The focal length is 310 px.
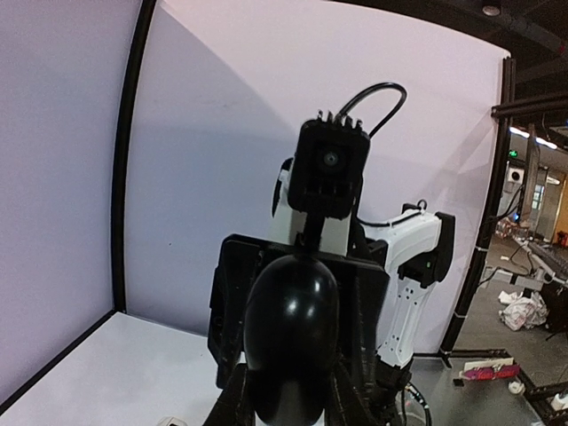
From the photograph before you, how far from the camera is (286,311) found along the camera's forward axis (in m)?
0.07

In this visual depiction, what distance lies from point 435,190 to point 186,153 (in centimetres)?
64.2

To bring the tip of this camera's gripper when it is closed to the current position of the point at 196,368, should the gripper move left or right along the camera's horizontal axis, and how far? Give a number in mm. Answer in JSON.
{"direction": "left", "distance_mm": 193}

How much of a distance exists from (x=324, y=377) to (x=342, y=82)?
0.72m

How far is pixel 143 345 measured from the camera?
682 mm

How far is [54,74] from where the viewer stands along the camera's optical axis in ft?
1.49

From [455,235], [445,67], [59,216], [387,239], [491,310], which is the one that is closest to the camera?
[387,239]

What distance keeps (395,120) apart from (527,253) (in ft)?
1.73

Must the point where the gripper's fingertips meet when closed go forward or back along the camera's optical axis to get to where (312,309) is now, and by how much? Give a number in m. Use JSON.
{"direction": "back", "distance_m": 0.022}

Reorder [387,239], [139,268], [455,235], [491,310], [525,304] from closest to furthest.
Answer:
1. [387,239]
2. [455,235]
3. [139,268]
4. [525,304]
5. [491,310]

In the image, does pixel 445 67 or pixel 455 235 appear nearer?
pixel 445 67

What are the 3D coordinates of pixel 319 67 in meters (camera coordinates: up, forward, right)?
(0.357, 0.676, 0.101)

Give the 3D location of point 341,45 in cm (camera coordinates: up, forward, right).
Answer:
(41.4, 65.9, 15.7)

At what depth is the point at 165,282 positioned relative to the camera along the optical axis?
0.82m

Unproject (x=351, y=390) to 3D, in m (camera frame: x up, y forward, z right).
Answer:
(-0.049, 0.073, 0.020)

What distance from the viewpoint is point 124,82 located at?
0.70m

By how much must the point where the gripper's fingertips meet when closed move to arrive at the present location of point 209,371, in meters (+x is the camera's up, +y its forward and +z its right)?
(-0.315, 0.548, -0.163)

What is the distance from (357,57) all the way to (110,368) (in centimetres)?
94.5

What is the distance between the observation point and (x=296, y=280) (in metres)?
0.07

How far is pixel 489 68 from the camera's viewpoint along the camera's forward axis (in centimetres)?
62.0

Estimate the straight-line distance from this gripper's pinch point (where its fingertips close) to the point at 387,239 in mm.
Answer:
295

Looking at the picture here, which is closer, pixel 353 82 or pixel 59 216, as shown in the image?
pixel 59 216

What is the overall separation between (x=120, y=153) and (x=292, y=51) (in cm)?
52.5

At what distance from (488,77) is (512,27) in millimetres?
2470

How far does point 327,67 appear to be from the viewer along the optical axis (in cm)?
67.5

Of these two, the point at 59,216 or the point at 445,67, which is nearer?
the point at 59,216

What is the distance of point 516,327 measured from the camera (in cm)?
221.1
